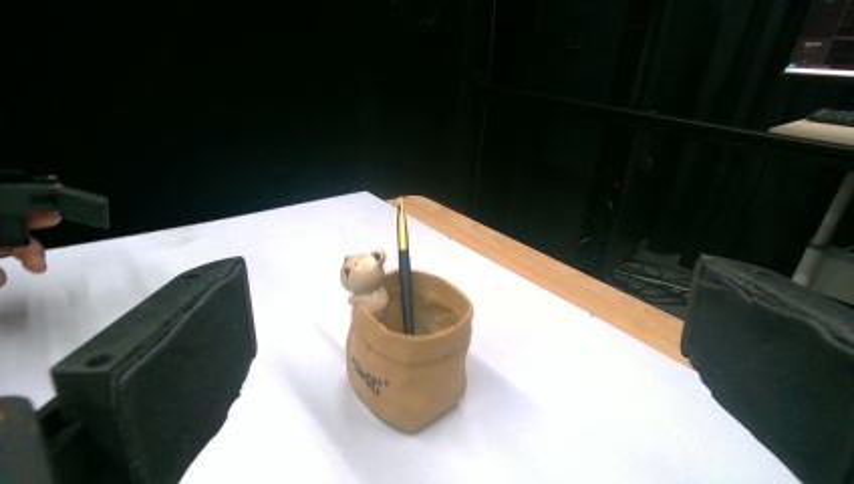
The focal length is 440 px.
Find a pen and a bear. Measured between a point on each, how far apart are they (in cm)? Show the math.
Pen: at (403, 269), depth: about 27.8 cm
Bear: at (363, 273), depth: about 26.2 cm
Gap across the image: about 2.3 cm
Depth gap = 27.8 - 26.2 = 1.6 cm
Straight-line distance = sqrt(gap across the image^2 + depth gap^2) = sqrt(2.3^2 + 1.6^2) = 2.8 cm
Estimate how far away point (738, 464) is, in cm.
27.0
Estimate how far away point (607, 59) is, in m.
1.396
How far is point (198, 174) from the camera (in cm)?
87.6
